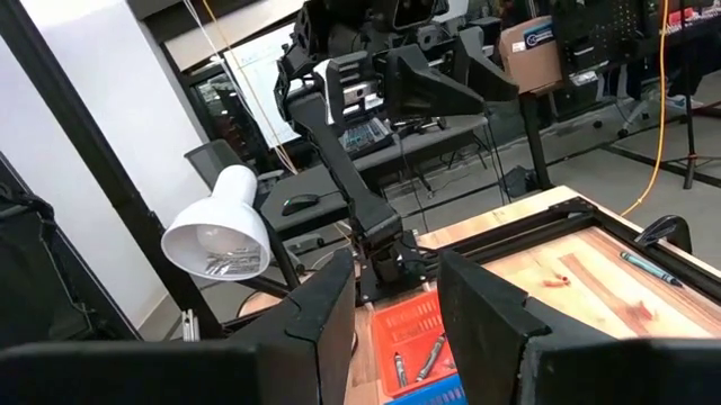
Tell the distance of the fingers tips to the white lamp. Round it. Say it as you would aloud.
=> Forty-two centimetres
